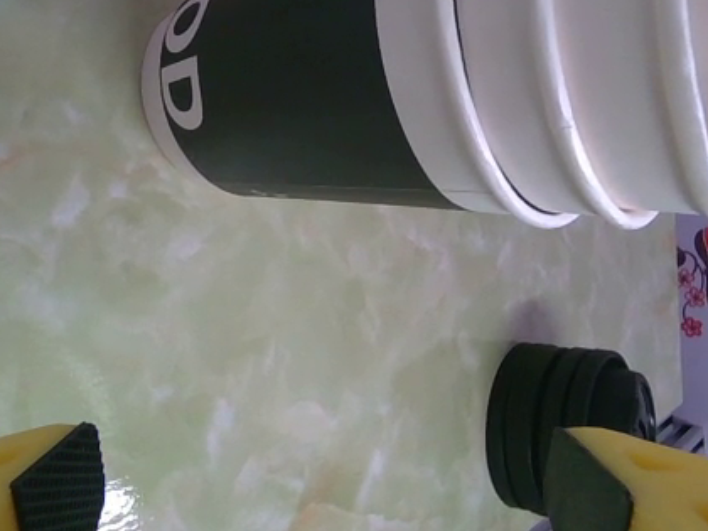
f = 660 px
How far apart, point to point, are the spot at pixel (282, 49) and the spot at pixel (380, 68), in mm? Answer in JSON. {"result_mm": 28}
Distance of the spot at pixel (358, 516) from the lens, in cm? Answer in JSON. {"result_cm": 27.1}
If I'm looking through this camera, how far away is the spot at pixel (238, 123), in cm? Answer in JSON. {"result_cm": 16.0}
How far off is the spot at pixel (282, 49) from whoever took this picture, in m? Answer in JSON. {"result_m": 0.140}
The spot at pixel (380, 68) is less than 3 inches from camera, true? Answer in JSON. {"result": false}
